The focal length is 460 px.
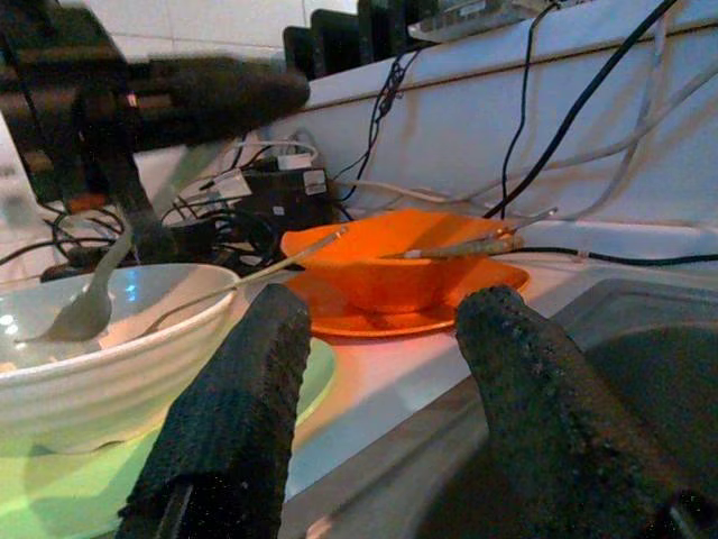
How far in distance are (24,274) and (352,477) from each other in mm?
623

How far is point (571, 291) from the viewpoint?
371mm

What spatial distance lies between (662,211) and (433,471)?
0.33m

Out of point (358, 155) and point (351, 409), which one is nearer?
point (351, 409)

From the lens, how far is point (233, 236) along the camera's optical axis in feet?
1.80

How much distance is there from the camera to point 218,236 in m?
0.54

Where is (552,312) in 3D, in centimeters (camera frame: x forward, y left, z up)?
(34.0, -14.5, -3.7)

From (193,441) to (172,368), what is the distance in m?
0.15

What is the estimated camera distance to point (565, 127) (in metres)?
0.37

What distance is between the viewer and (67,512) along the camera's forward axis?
17.2 cm

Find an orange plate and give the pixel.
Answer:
(449,310)

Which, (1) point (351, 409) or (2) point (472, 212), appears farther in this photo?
(2) point (472, 212)

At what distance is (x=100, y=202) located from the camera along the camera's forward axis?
0.19 m

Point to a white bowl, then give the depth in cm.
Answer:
(112, 358), 17.1 cm

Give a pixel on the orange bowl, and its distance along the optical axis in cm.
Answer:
[386,263], 29.4 cm

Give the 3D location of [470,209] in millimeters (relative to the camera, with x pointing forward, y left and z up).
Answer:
(512, -125, 62)

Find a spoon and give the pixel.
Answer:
[84, 314]

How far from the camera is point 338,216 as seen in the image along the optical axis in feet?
2.21

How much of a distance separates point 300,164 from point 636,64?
422 millimetres

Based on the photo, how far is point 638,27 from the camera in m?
0.33

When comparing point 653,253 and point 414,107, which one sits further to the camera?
point 414,107
